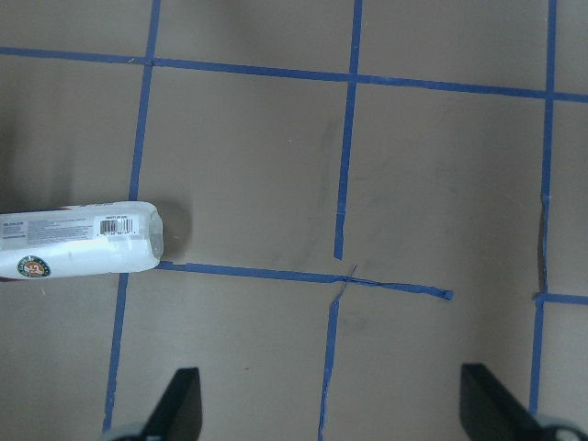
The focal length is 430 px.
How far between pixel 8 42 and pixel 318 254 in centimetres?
44.6

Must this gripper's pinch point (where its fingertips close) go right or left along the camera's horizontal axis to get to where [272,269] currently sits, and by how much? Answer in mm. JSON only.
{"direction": "left", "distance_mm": 39}

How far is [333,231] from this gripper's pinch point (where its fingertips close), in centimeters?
34.1

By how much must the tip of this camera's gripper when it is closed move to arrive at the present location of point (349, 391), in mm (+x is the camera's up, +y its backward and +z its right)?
(-136, -327, 50)

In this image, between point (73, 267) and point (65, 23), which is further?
point (65, 23)

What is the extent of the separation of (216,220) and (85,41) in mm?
265

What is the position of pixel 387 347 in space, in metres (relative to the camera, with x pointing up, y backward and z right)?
(-0.144, -0.490, 0.106)

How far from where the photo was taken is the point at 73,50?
50.5cm

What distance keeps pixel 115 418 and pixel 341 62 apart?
488mm

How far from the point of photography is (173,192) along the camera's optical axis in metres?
0.498

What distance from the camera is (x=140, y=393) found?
0.485 metres

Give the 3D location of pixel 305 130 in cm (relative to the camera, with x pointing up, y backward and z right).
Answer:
(10.9, -50.2, 1.2)

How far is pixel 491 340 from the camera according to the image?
0.492m

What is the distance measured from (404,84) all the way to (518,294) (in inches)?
11.03

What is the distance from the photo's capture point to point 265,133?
1.646 feet

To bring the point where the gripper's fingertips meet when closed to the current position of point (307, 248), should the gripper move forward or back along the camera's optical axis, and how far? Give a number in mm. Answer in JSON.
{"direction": "forward", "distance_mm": 335}

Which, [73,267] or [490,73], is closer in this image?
[73,267]

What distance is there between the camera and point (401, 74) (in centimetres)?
50.7

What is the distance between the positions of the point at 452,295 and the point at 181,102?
38.8 cm

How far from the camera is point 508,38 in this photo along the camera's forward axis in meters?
0.510

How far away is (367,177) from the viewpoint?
500mm

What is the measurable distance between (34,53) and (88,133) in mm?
118

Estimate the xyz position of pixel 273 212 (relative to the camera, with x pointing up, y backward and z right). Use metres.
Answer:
(0.011, -0.497, -0.025)

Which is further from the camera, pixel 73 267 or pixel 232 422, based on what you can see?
pixel 232 422

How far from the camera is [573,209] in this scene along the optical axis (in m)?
0.500
